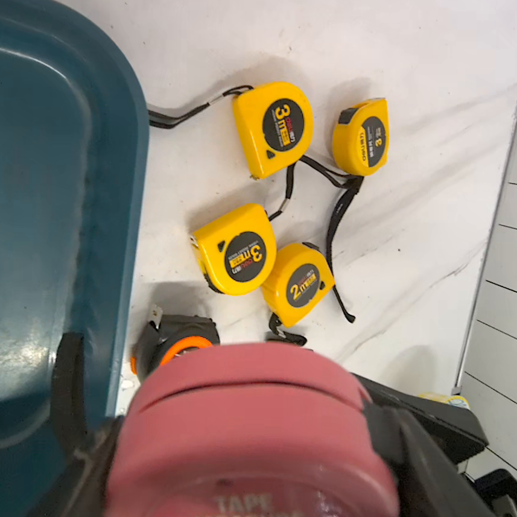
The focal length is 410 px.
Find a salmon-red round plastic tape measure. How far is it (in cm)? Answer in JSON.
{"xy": [247, 471], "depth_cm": 6.7}
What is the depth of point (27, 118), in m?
0.221
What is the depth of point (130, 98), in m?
0.189
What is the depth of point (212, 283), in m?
0.287
